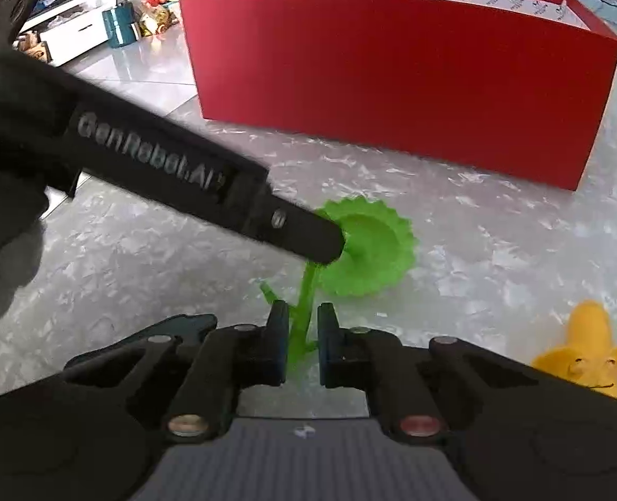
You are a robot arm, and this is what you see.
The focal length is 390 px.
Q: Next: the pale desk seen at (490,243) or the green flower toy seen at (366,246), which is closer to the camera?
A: the green flower toy
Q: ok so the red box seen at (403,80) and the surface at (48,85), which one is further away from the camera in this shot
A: the red box seen at (403,80)
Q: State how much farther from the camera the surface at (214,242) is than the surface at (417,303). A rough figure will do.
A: 0.04 m
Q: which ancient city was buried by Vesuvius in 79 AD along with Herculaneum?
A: Pompeii
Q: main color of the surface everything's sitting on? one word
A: Gray
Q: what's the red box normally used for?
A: storing or holding things
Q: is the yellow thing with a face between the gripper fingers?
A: no, it's off to the right
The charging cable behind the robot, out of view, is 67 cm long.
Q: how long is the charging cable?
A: The charging cable is 67 cm long.
